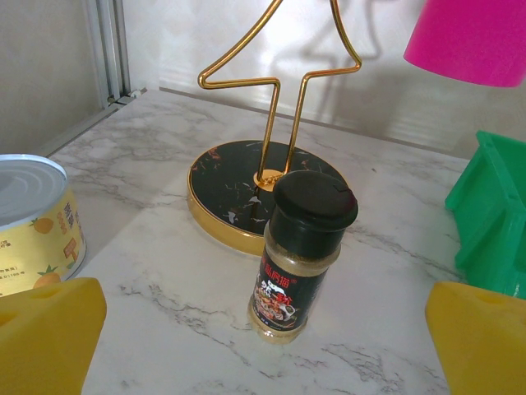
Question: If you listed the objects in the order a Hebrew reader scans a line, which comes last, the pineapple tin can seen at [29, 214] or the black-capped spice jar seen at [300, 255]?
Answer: the pineapple tin can

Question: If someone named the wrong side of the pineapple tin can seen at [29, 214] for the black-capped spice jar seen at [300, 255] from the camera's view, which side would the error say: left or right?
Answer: left

